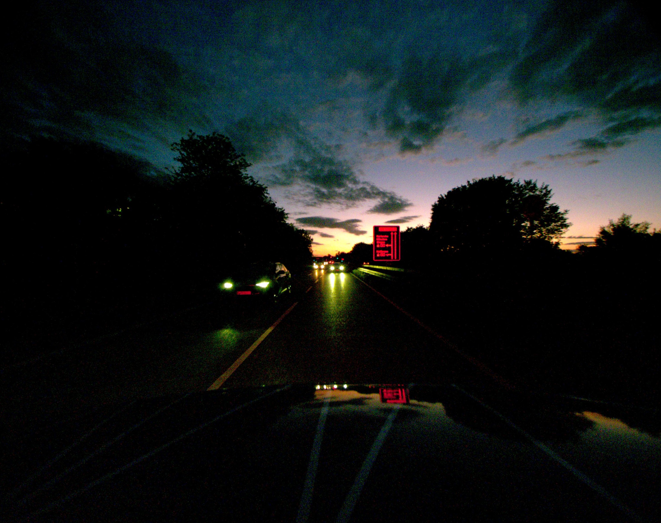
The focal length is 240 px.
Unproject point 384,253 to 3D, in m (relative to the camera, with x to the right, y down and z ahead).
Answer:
(5.05, -0.71, 22.19)

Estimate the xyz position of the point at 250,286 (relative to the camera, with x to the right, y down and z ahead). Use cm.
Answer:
(-280, 88, 835)

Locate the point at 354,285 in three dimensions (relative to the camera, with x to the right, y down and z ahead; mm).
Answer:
(1653, 1636, 15991)

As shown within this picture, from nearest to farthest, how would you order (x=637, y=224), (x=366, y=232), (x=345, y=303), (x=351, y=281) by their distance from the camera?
(x=345, y=303) < (x=351, y=281) < (x=366, y=232) < (x=637, y=224)

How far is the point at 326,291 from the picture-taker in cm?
1373

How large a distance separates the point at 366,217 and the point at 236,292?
16.0m

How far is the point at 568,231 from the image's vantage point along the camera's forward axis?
22996 mm

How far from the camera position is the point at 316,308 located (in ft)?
28.7

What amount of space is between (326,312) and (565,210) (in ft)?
96.7

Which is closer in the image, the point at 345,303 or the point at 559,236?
the point at 345,303

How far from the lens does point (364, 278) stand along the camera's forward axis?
18793 millimetres

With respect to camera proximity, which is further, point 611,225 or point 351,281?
point 611,225

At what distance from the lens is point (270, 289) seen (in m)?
8.79

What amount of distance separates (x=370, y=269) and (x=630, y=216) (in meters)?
26.7

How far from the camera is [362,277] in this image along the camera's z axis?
21.5 meters

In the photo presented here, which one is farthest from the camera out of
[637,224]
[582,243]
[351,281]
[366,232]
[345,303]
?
[582,243]

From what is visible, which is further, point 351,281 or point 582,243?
point 582,243

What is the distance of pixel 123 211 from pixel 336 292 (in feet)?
113

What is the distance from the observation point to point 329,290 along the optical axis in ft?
44.7

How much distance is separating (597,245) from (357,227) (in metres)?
27.3

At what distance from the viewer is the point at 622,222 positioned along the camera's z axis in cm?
2466

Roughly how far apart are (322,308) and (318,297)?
2.64 m

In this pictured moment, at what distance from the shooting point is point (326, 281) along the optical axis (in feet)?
65.6
